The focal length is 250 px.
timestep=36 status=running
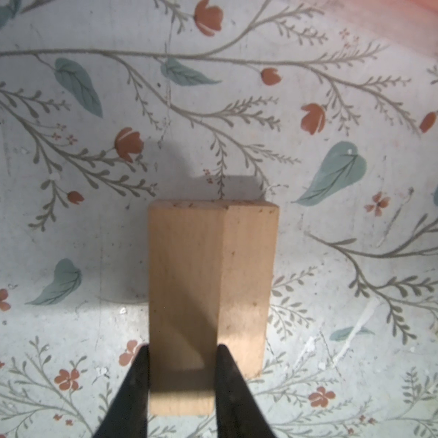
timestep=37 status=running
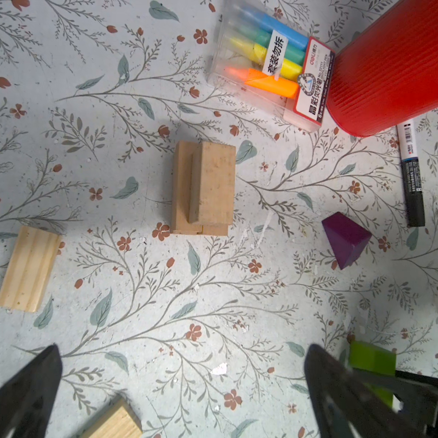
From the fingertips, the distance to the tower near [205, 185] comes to 124 millimetres.
